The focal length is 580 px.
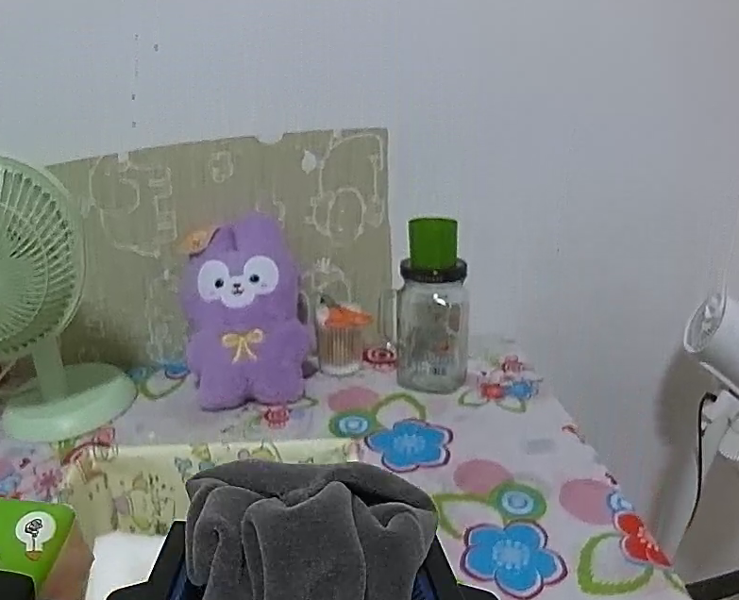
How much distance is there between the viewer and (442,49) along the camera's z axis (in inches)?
26.00

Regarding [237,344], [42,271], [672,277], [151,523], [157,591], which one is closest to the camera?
[157,591]

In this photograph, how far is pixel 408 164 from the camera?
702 mm

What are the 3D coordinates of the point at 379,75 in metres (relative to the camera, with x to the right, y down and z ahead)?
(0.018, -0.271, 0.663)

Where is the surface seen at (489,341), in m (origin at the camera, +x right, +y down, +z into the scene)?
(0.161, 0.053, 0.768)

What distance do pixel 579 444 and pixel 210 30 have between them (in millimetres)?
605

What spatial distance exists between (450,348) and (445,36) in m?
0.38

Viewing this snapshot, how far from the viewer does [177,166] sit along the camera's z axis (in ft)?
2.19

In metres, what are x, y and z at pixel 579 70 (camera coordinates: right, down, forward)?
(0.275, -0.305, 0.684)

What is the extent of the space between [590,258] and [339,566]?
754 mm

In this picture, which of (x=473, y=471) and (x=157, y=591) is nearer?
(x=157, y=591)

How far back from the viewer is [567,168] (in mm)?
724

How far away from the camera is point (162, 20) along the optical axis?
0.61 m

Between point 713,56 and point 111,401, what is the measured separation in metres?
0.94

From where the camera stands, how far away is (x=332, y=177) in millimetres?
696

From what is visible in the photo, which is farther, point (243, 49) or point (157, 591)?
point (243, 49)

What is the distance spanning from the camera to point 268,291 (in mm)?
629

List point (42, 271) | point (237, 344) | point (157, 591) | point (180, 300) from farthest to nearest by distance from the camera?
point (180, 300)
point (237, 344)
point (42, 271)
point (157, 591)

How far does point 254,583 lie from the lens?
0.09m

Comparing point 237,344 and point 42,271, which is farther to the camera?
point 237,344

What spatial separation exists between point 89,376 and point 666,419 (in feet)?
2.88

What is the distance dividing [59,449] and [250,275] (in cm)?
28.2

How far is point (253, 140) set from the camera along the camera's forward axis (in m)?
0.67
